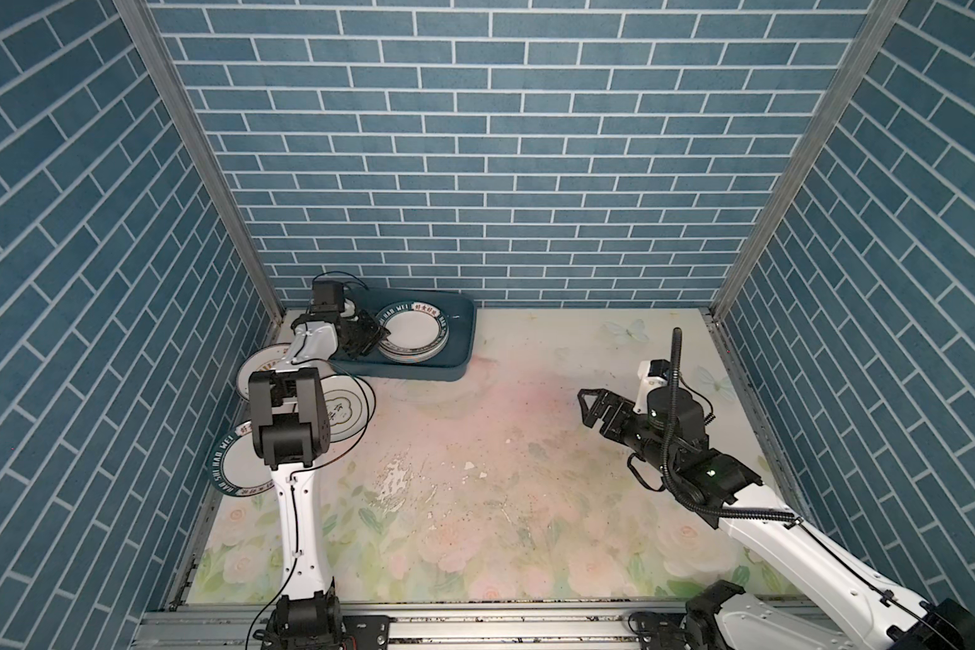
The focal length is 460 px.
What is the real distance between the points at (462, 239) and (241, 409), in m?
0.666
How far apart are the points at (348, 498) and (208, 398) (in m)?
0.368
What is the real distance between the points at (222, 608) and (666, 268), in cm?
119.3
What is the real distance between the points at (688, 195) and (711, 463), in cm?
67.6
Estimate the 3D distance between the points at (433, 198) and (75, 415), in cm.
73.8
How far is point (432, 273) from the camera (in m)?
1.197
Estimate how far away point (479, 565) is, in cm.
83.5
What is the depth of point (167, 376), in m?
0.844
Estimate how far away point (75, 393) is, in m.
0.647
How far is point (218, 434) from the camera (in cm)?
100.5
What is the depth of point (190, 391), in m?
0.914
